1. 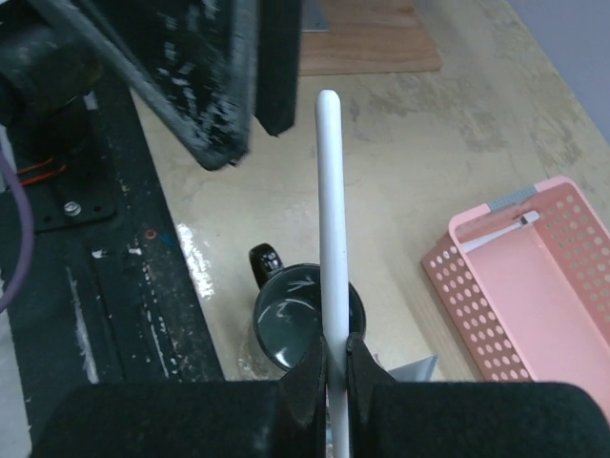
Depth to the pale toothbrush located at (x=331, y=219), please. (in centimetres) Roughly 13.2 centimetres.
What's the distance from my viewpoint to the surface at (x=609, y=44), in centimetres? The surface at (x=609, y=44) sits about 62.8 centimetres away.
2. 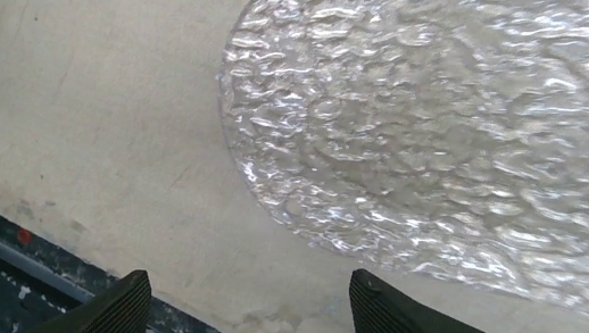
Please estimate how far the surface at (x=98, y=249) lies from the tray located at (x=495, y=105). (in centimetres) Straight line: 19.6 centimetres.
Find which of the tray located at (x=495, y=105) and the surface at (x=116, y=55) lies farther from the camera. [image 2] I think the surface at (x=116, y=55).
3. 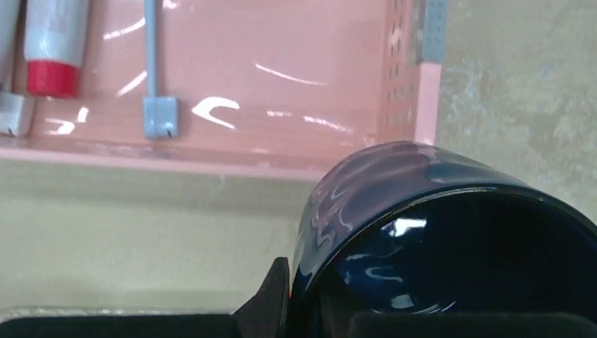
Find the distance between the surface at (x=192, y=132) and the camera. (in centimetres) 31.7 centimetres or so.
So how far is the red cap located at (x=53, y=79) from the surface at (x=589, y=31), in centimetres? roughly 36.2 centimetres
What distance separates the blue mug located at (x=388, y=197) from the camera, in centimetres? The depth is 11.5 centimetres.
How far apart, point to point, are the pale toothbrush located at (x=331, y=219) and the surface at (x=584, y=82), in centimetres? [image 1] roughly 76.8 centimetres
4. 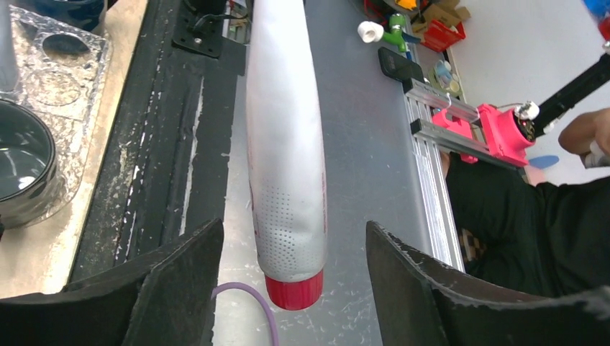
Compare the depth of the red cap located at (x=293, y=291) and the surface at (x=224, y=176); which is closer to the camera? The red cap located at (x=293, y=291) sits closer.
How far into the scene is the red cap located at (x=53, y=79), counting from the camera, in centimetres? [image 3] Maybe 28.6 centimetres.
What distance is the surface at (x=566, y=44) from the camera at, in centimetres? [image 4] The camera is 206.7 centimetres from the surface at (x=566, y=44).
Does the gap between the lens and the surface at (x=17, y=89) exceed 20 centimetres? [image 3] yes
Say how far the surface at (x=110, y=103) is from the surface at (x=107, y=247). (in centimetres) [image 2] It's about 7.6 centimetres.
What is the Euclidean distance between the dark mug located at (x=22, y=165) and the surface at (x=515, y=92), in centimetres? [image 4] My estimate is 275.9 centimetres.
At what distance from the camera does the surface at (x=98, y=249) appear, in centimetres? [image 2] Somewhere near 24.7 centimetres.
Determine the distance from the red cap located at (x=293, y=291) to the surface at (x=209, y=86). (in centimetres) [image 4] Somewhere around 39.6 centimetres.
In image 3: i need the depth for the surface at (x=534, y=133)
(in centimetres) 32.5 centimetres or so.
